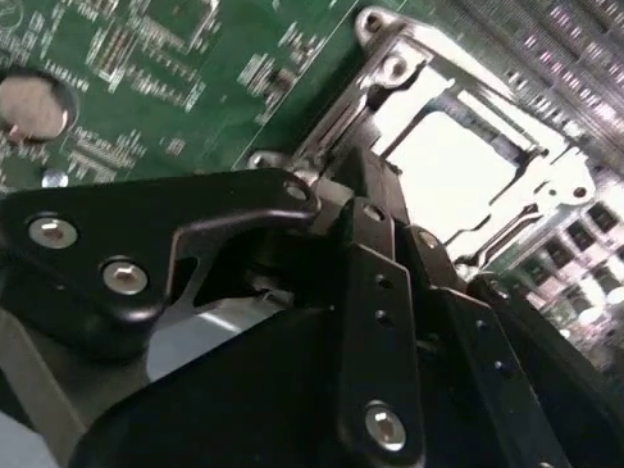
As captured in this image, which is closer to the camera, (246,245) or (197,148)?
(246,245)

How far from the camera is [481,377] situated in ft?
0.260

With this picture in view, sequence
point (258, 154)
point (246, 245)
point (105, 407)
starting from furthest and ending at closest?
point (258, 154) > point (246, 245) > point (105, 407)

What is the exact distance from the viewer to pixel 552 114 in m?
0.156

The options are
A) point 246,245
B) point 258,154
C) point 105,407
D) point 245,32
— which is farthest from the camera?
point 258,154

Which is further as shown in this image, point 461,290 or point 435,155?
point 435,155

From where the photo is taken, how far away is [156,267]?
7.6 cm

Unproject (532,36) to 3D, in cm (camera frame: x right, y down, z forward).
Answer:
(6.4, -5.7, 14.0)

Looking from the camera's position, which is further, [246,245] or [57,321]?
[246,245]

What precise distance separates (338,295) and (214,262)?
0.101 feet

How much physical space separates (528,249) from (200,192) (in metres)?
0.140

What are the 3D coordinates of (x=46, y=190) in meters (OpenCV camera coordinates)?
(-0.041, -0.007, 0.079)

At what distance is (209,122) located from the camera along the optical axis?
0.526 feet

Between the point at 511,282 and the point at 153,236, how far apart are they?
160mm

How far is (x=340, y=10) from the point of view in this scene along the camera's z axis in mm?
140

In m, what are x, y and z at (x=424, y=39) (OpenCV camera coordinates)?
(0.032, -0.056, 0.142)

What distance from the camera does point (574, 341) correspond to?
0.723 feet

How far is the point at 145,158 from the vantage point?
0.168 metres

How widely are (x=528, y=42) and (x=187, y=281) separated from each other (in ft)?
0.384

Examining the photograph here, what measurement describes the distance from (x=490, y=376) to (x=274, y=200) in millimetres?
54

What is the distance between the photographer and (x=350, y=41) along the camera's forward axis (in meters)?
0.145

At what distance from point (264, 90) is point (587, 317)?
6.08 inches

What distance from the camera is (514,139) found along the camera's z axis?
0.522ft
